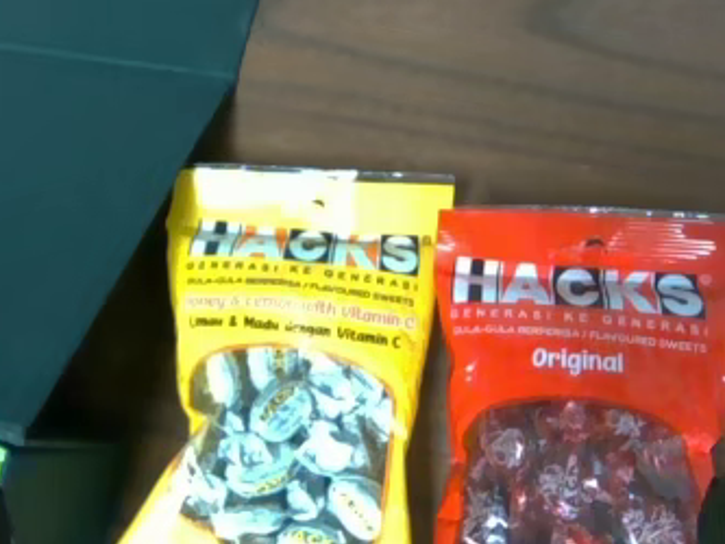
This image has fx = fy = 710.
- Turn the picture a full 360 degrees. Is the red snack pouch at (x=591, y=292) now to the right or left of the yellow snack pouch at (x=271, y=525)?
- right
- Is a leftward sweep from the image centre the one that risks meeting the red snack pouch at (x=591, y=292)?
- no
